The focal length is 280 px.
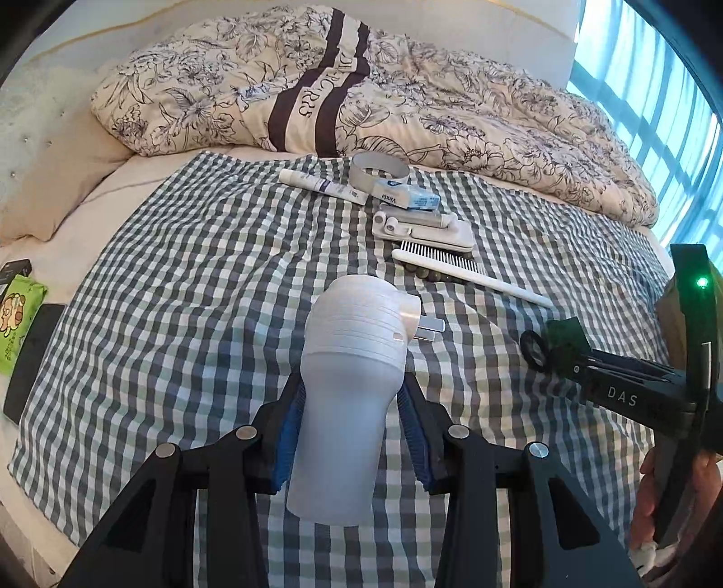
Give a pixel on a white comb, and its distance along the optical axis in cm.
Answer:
(470, 278), 24.3 cm

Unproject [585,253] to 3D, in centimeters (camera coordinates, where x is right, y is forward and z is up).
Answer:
(35.7, 30.5, 8.5)

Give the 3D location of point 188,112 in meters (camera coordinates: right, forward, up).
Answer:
(-0.325, 0.381, 0.395)

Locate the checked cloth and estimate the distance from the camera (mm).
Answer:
[180,294], 220 mm

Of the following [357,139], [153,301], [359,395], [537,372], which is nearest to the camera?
[359,395]

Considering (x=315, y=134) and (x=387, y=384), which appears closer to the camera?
(x=387, y=384)

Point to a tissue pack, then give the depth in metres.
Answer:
(409, 197), 0.276 metres

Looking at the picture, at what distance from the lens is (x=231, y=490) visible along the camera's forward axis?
0.052 m

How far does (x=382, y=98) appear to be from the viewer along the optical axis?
43.2cm

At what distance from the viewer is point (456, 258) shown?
26.3 cm

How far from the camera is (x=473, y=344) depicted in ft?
0.673

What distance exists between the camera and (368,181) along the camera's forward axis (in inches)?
12.71

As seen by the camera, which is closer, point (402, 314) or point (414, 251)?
point (402, 314)

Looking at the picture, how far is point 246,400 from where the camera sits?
0.176m

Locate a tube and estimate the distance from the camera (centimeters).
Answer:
(323,187), 31.8 centimeters

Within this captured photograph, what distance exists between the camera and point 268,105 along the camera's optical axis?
374 millimetres

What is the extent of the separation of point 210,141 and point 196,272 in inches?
14.73

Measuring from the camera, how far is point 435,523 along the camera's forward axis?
0.421 ft

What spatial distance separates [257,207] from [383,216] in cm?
14.6

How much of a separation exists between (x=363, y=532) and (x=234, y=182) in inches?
16.24

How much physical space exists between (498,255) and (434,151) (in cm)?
22.7

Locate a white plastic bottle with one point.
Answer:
(350, 385)
